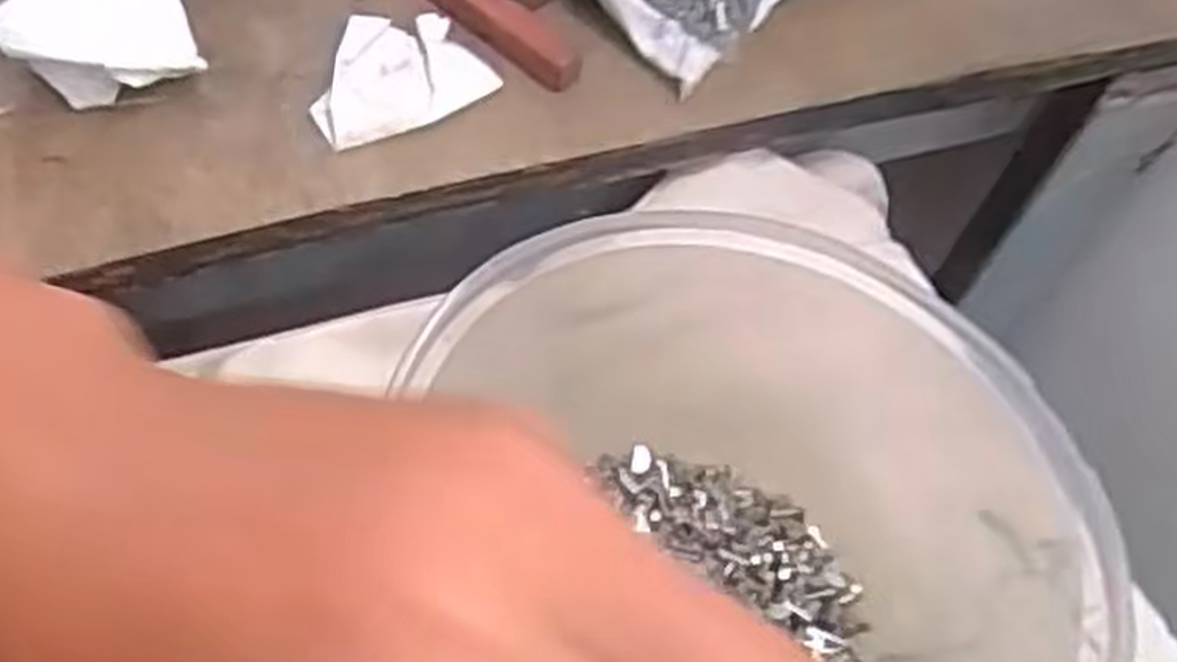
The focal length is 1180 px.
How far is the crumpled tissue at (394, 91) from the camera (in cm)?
34.6
